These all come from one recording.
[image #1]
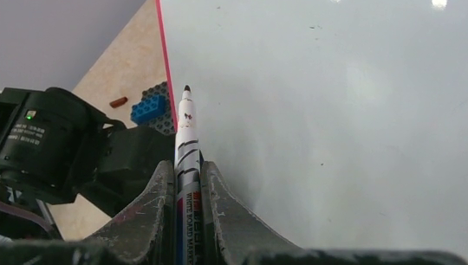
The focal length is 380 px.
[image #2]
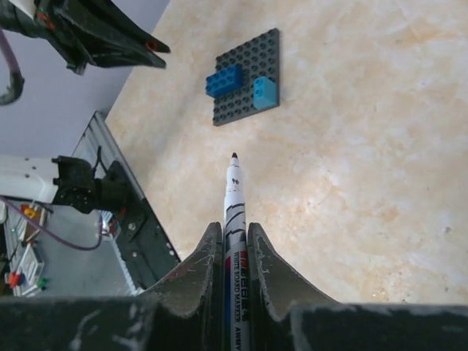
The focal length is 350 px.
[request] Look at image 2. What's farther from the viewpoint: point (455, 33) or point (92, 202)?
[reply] Point (92, 202).
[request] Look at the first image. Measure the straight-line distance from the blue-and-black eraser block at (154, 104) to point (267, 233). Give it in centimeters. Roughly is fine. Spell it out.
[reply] Fifty-nine centimetres.
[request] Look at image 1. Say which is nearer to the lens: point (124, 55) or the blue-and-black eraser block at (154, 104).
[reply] The blue-and-black eraser block at (154, 104).
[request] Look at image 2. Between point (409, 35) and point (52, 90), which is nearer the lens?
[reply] Point (409, 35).
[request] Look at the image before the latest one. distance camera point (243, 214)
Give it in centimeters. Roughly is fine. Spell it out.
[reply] Nine centimetres.
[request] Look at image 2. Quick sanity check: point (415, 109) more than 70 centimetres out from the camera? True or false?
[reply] False.
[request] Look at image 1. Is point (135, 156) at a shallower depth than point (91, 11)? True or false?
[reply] True.
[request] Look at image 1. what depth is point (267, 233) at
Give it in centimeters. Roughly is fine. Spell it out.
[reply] Eight centimetres.
